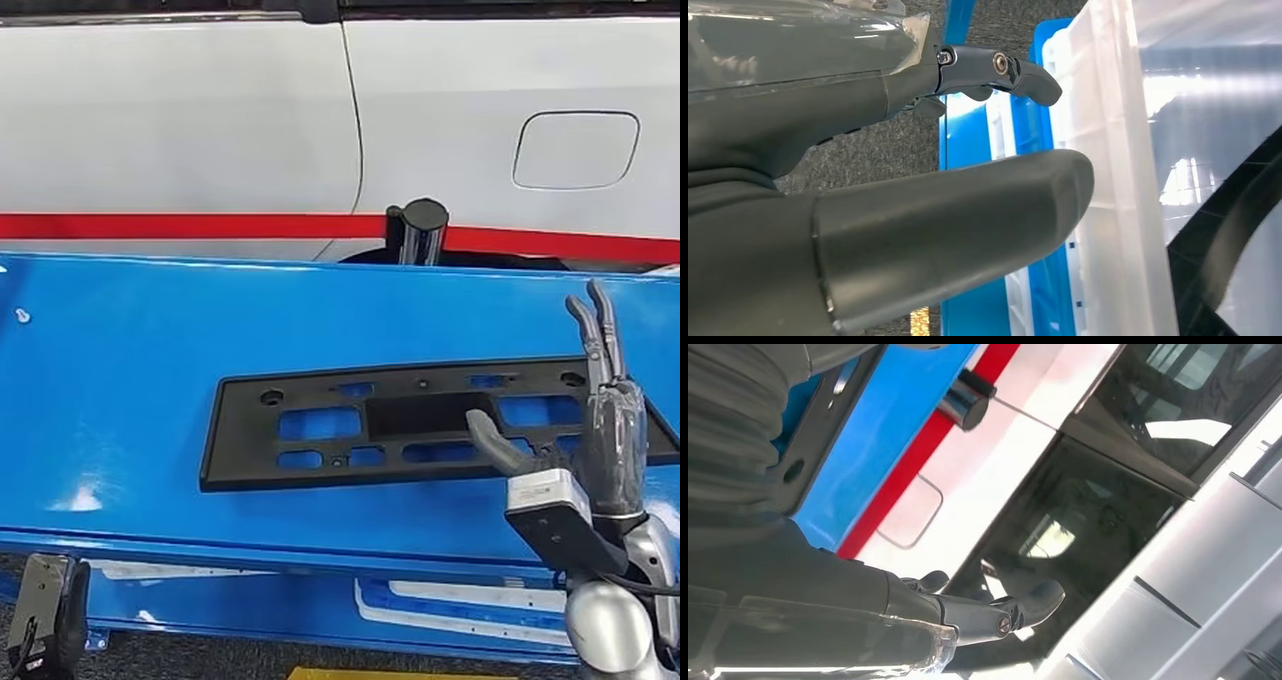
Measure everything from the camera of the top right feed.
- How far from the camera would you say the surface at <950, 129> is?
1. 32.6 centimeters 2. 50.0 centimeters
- 2
